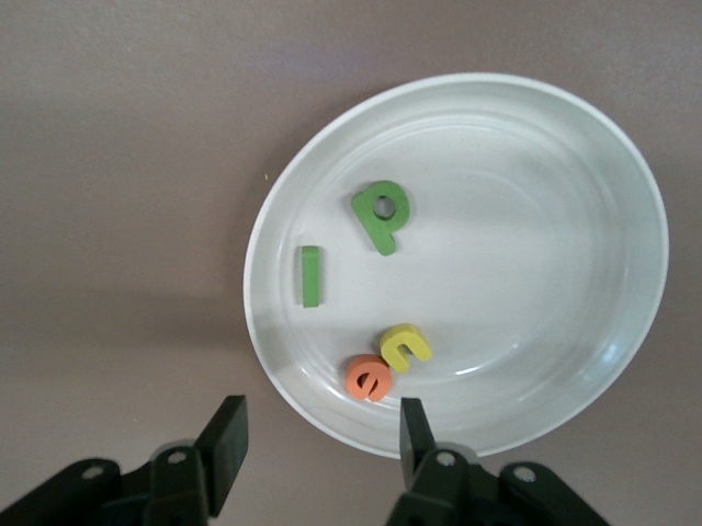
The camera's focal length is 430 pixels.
Operator check: the beige plate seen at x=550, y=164 left or right of TCP? Use a full sentence.
Answer:
To bring the tool in line with the beige plate, nudge it right.
Question for the scene: gripper goes 6.6 centimetres ahead in its facing direction — is the beige plate still beyond it?
Answer:
no
Looking at this wrist-camera photo, should the end effector go up or down to be pointed right at the beige plate? Use a full sentence.
Answer:
In my own camera frame, to point at the beige plate I have to go up.
